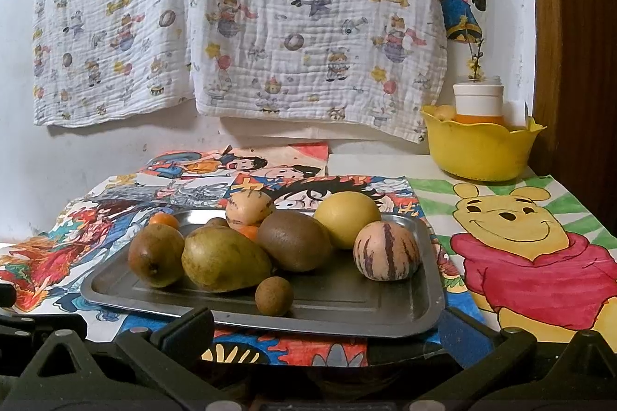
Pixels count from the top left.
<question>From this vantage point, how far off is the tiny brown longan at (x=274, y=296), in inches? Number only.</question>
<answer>9.1</answer>
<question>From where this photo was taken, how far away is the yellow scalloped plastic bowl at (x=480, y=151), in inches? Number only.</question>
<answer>18.1</answer>
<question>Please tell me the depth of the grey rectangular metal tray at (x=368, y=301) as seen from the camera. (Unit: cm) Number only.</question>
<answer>25.5</answer>
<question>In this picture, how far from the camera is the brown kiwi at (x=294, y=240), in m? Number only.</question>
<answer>0.278</answer>
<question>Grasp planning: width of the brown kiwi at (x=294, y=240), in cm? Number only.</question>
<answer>6.2</answer>
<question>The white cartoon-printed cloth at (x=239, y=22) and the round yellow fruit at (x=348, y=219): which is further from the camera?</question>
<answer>white cartoon-printed cloth</answer>
